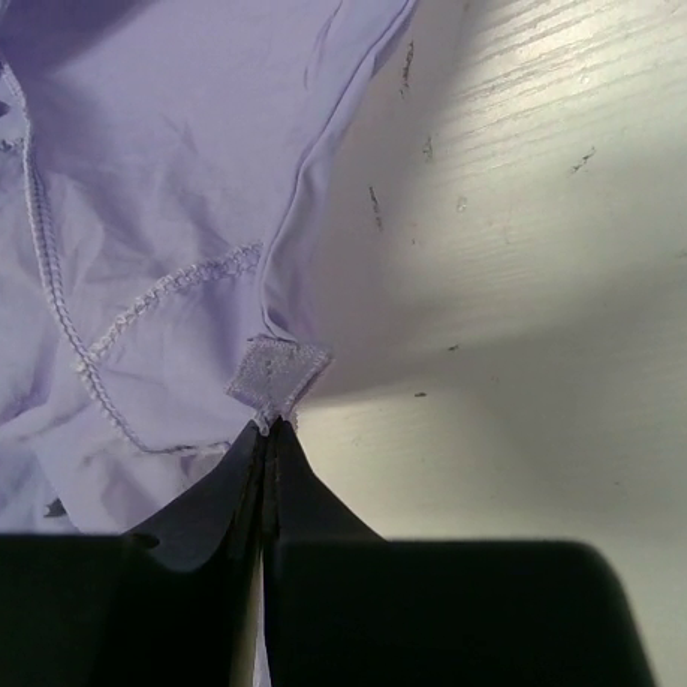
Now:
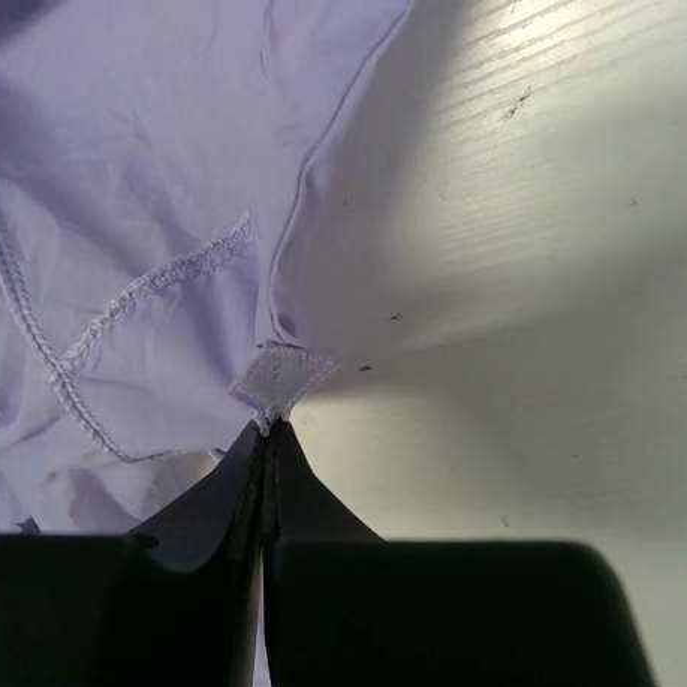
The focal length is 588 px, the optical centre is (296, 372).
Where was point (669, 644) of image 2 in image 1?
out of view
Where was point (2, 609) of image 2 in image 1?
on the gripper
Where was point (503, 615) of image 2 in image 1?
on the gripper
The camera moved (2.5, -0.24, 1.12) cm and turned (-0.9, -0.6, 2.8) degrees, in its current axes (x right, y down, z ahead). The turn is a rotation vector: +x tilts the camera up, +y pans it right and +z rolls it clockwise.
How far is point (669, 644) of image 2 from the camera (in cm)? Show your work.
In image 1: out of view, so can't triangulate
Estimated depth ≈ 20.5 cm
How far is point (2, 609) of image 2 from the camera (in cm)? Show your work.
In image 1: it moves with the camera, so can't triangulate
Estimated depth ≈ 3.1 cm
